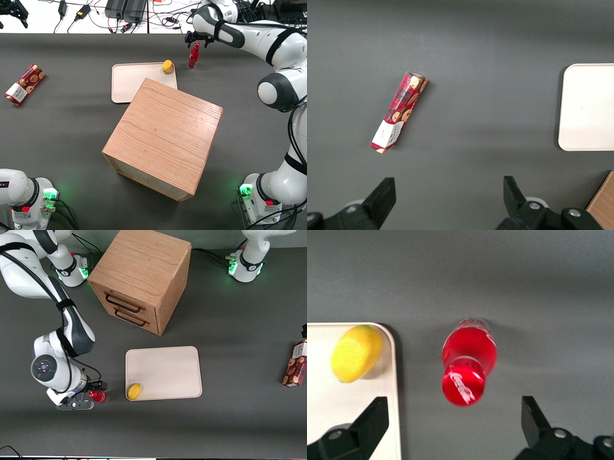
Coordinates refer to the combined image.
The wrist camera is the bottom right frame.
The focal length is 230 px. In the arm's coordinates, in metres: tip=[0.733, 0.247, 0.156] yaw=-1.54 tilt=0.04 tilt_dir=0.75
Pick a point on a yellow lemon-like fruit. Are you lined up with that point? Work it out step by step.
Yellow lemon-like fruit: at (357, 353)
Where the gripper would land: (463, 349)
Error right in the image ≈ -0.123 m
Error up in the image ≈ 0.008 m
Image right, in the arm's axes = (cos(yaw), sin(yaw)) = (cos(-1.54), sin(-1.54)) = (0.031, -1.000)
Image up, in the arm's axes = (-sin(yaw), cos(yaw)) = (1.000, 0.031)
Move = error right × image right + error up × image up = -0.123 × (0.031, -1.000) + 0.008 × (1.000, 0.031) = (0.004, 0.123) m
New position = tip + move = (0.733, 0.247) + (0.004, 0.123) = (0.737, 0.370) m
Distance to move = √(0.004² + 0.123²) = 0.123 m
Lined up (within 0.02 m)? 0.123 ≥ 0.02, so no
